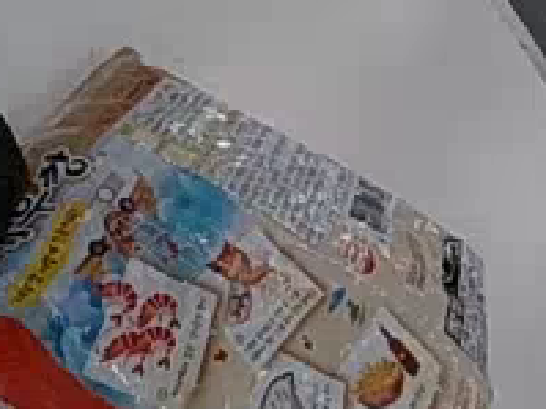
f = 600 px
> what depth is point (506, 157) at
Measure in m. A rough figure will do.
0.45 m.
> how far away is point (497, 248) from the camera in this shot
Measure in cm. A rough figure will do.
38 cm.
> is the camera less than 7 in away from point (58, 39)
Nope.
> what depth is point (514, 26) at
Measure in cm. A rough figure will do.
282 cm.
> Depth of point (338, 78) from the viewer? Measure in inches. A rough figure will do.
15 in.
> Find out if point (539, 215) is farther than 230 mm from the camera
Yep.
